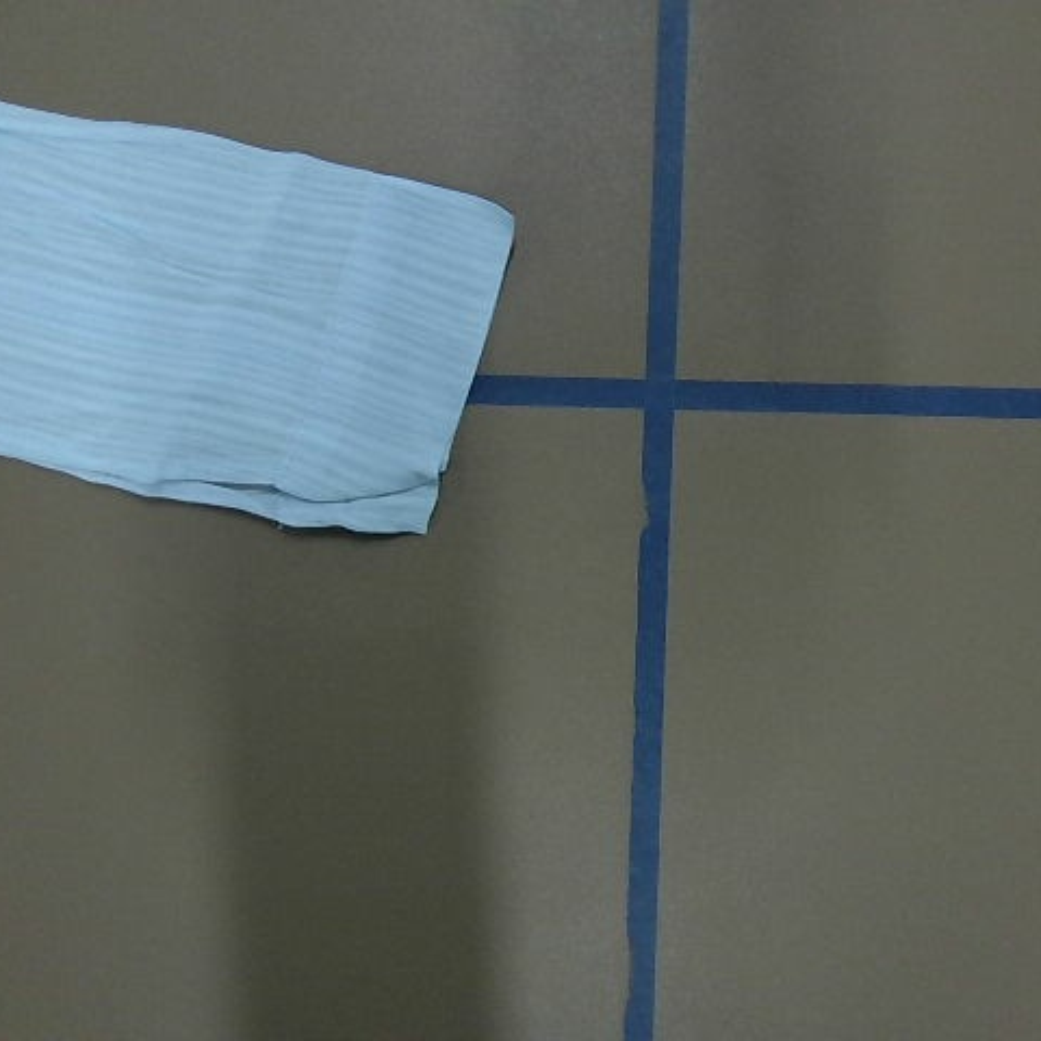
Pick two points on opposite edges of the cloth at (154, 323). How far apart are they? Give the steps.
Actual size: about 12.2 cm
Edges: (120, 487), (195, 133)
Apparent size = sqrt((195 - 120)^2 + (487 - 133)^2) = 362 px
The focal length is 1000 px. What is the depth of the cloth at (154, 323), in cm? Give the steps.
Distance = focal length * actual size / apparent size = 1000 * 12.2 / 362 = 33.7 cm
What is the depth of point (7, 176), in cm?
33.8
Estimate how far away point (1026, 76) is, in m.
0.33
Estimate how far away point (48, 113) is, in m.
0.34
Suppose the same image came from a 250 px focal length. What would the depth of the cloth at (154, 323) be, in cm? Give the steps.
Distance = focal length * actual size / apparent size = 250 * 12.2 / 362 = 8.4 cm
